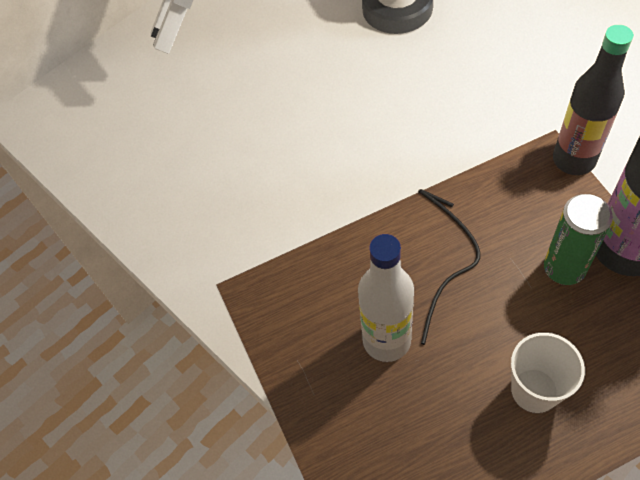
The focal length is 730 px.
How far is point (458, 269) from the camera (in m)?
0.939
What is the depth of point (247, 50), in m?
1.168
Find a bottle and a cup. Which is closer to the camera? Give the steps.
Bottle: pixel (386, 302), depth ~ 75.4 cm
Cup: pixel (545, 371), depth ~ 85.4 cm
Depths: 75.4 < 85.4
Answer: bottle
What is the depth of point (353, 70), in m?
1.127
